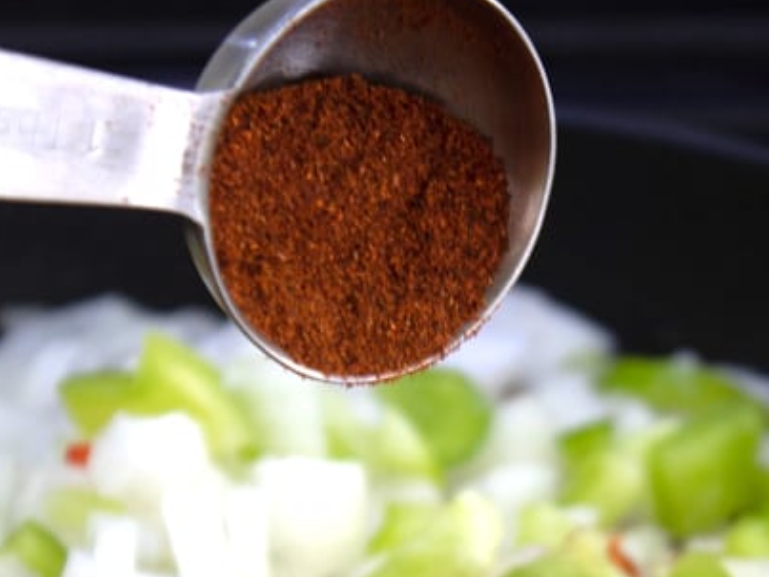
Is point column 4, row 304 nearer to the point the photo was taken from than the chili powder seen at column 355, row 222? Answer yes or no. No.
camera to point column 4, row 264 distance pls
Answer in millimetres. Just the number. 429
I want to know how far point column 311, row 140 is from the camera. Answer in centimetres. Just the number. 33.6
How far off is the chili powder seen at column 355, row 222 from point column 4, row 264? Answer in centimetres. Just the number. 10.1
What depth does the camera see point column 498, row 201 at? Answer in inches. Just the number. 13.7
